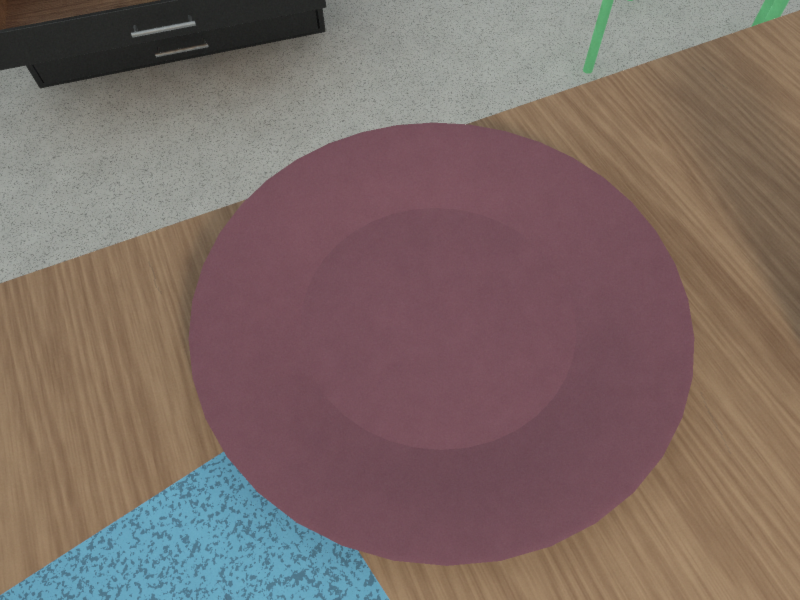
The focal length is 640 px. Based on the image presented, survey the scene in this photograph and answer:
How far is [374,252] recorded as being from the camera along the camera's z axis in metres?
0.370

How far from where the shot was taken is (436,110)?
1.767m

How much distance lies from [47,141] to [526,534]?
184.7cm

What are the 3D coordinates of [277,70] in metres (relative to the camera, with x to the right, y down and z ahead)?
(-0.357, -0.670, 1.861)

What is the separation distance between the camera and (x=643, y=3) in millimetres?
1997

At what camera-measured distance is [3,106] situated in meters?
1.799

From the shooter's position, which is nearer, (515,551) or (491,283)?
(515,551)

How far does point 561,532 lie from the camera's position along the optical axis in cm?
27.3

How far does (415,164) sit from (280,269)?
4.21 inches

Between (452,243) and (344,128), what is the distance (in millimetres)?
1444

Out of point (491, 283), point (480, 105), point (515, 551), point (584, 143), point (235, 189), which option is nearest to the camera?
point (515, 551)

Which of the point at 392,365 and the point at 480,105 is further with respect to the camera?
the point at 480,105

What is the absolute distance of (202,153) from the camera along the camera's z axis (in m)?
1.697

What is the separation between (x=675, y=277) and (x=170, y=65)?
187.3 centimetres

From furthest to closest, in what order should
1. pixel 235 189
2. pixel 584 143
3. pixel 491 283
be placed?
pixel 235 189 → pixel 584 143 → pixel 491 283

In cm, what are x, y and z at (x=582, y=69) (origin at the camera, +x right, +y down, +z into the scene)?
(52.8, -66.7, 184.5)

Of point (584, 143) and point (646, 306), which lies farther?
point (584, 143)

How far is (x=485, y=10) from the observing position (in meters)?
1.990

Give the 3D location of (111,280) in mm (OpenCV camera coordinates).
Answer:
(-166, -11, 367)

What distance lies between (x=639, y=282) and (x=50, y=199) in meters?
1.654

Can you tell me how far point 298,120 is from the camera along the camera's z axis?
175.5 centimetres

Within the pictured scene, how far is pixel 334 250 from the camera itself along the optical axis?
37.1 cm

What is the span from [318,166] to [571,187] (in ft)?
0.497
